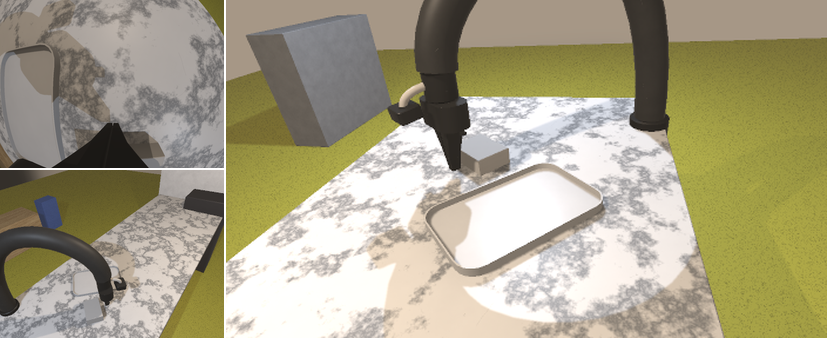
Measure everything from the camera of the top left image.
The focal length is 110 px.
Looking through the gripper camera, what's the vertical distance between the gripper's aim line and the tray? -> up 2.3 centimeters
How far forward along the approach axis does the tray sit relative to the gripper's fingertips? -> roughly 1.6 centimeters
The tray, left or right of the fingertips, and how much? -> left 14.0 centimeters
